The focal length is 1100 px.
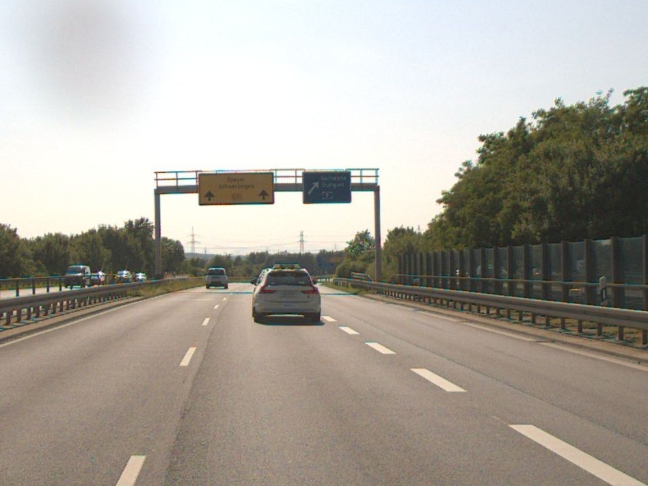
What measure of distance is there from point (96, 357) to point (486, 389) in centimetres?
748

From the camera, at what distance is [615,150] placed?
194 feet

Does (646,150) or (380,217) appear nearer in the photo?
(646,150)

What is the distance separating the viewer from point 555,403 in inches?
501

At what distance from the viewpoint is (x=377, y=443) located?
978 centimetres

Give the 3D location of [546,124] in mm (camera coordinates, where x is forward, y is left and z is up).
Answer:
(80711, -16094, 8168)

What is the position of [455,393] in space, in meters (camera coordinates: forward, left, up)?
(13.98, -1.66, -1.81)

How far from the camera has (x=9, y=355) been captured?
745 inches

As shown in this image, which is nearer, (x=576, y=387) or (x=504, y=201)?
(x=576, y=387)

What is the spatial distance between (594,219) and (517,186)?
948cm

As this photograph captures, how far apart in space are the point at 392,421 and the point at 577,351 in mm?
10610

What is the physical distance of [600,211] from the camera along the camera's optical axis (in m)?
57.6

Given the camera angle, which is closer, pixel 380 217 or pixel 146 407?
pixel 146 407

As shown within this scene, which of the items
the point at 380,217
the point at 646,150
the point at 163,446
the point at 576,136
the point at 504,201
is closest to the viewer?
the point at 163,446

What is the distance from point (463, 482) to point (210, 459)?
2.10 m

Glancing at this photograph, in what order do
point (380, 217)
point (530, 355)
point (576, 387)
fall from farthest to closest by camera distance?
point (380, 217) > point (530, 355) > point (576, 387)

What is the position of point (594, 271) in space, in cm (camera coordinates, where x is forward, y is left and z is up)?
(2777, -672, -68)

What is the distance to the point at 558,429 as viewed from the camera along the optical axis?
10726mm

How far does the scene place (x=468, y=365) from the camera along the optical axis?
58.2 ft

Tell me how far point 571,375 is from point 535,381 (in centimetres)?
130

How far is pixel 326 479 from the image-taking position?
8122 mm

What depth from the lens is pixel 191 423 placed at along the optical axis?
11.0 m

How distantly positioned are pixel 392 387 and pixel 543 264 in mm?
18313
